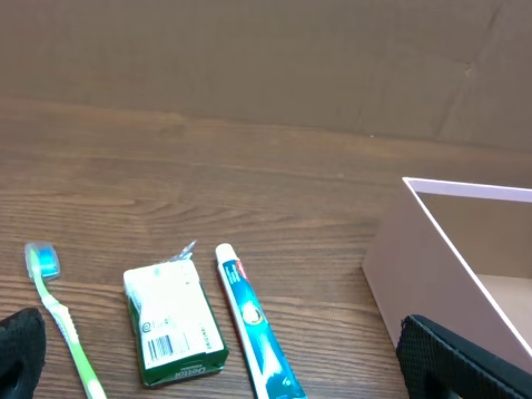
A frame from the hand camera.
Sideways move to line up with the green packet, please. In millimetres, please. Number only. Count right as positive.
-26
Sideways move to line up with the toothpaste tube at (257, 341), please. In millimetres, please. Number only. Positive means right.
24
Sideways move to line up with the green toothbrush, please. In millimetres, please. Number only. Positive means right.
-153
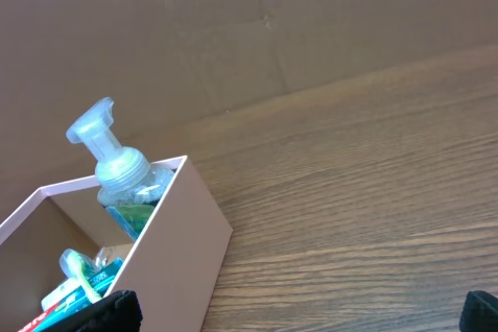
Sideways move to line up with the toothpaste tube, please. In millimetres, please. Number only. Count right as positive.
-199
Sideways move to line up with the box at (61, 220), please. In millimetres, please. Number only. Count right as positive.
-261
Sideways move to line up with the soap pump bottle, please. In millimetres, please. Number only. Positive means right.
-138
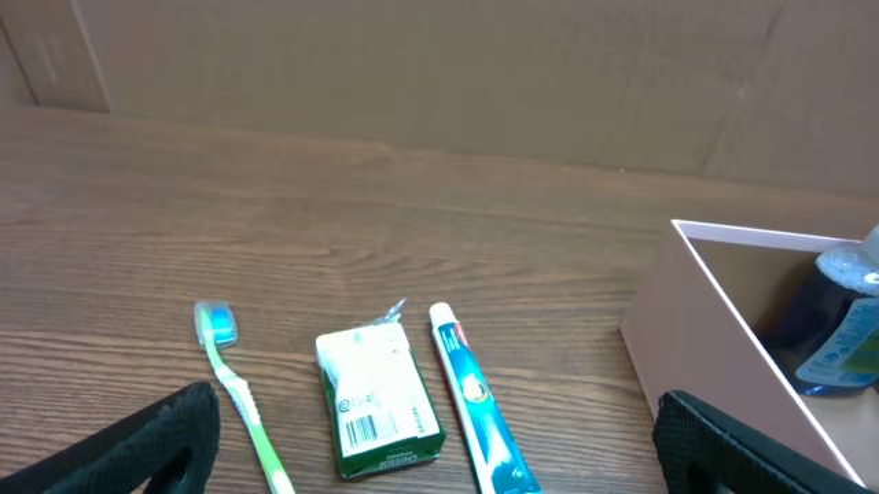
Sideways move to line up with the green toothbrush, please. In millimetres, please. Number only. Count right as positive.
-153
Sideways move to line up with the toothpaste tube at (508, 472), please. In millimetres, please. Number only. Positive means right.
37
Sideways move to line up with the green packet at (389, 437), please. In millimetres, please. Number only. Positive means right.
-26
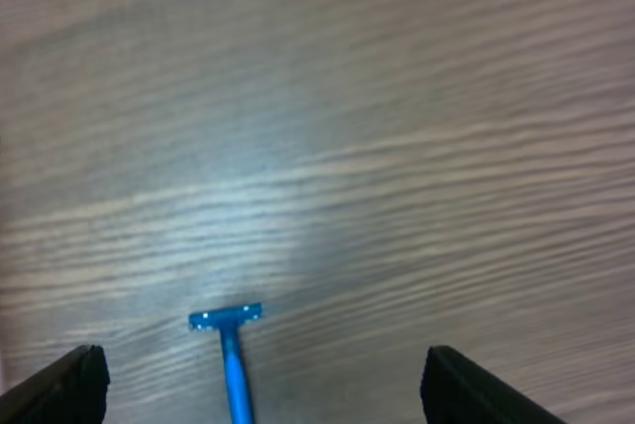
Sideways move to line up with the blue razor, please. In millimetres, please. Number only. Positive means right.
-19
